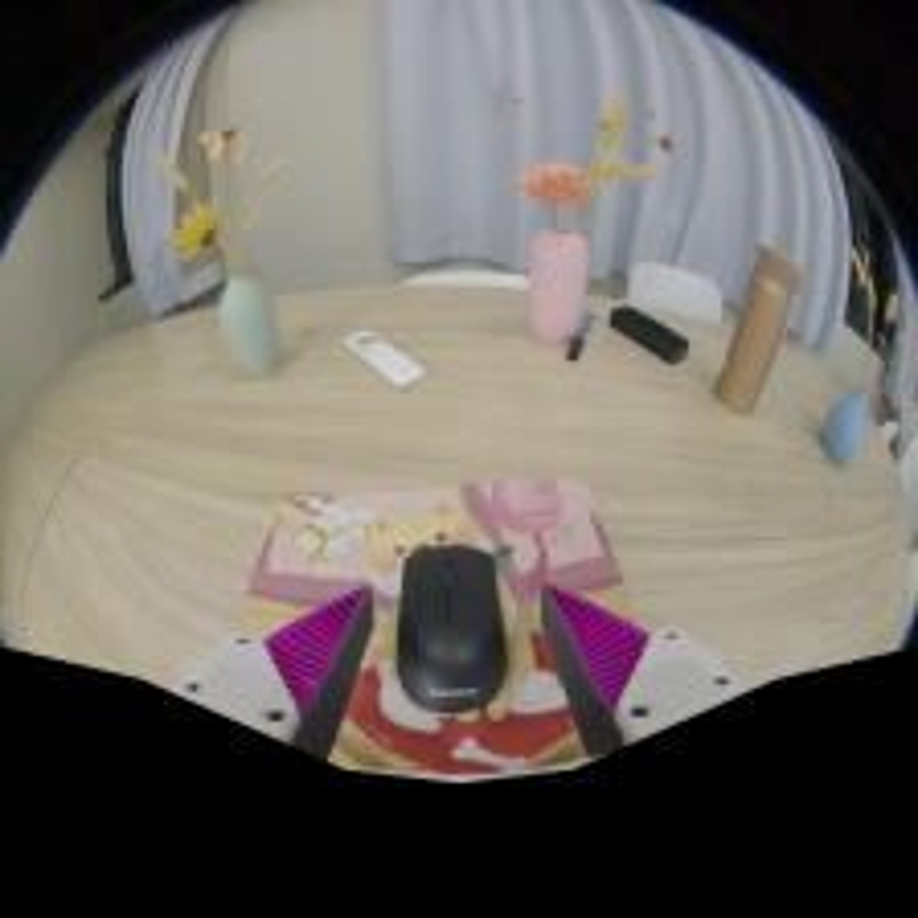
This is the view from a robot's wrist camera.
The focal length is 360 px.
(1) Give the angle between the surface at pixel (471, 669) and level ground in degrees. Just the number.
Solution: 28
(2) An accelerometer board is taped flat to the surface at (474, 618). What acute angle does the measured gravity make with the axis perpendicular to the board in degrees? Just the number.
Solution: 19
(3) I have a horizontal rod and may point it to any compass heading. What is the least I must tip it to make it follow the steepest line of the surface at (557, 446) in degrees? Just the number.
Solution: 0
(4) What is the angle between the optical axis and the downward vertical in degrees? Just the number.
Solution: 44
